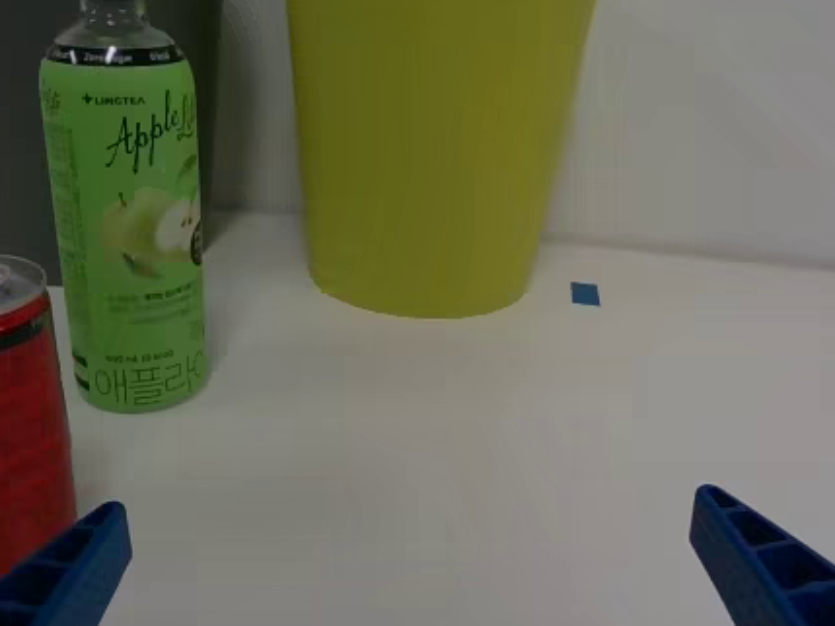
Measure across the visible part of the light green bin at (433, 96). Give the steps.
Physical span ≈ 16.4 cm
Edges: (297, 104), (562, 128)
Apparent span = √((562 - 297)² + (128 - 104)²) = 266 px
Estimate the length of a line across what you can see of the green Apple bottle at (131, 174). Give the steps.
Physical span ≈ 6.0 cm
Edges: (51, 178), (197, 171)
Apparent span = √((197 - 51)² + (178 - 171)²) = 146 px
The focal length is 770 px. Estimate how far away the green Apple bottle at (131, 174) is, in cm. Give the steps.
Distance from the camera = focal length · physical span / apparent span = 770 · 6.0 / 146 = 31.6 cm
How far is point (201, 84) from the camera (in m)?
0.491
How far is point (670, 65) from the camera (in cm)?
57.2
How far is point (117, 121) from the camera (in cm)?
30.5
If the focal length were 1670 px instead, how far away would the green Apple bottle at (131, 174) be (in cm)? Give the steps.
Distance from the camera = focal length · physical span / apparent span = 1670 · 6.0 / 146 = 68.6 cm
